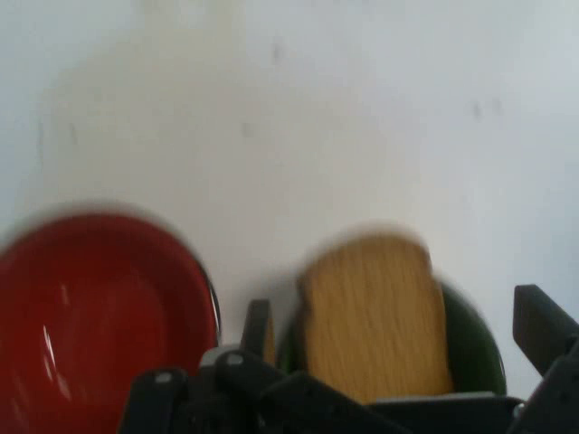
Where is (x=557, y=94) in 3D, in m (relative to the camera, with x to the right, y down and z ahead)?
(0.236, -0.108, 0.487)

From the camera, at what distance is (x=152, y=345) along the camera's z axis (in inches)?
14.64

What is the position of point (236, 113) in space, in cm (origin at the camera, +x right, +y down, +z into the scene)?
(-4.3, -8.2, 43.5)

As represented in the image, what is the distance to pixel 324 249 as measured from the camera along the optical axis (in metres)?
0.426

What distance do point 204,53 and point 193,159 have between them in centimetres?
8.9

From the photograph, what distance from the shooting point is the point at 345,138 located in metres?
0.446

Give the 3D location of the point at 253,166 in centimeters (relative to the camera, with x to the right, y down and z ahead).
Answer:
(-2.9, -3.9, 42.9)

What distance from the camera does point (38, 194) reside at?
39.8 centimetres

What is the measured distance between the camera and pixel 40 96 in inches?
16.27

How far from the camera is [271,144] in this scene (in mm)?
435

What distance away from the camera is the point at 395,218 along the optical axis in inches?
17.27

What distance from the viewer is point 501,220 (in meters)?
0.453

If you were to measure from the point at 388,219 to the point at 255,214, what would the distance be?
4.20 inches

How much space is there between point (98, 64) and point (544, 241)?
1.261 feet

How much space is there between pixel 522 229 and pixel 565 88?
0.140 metres

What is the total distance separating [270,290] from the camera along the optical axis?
411 mm

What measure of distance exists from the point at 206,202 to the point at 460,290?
0.210m

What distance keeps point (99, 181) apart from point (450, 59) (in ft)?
1.011
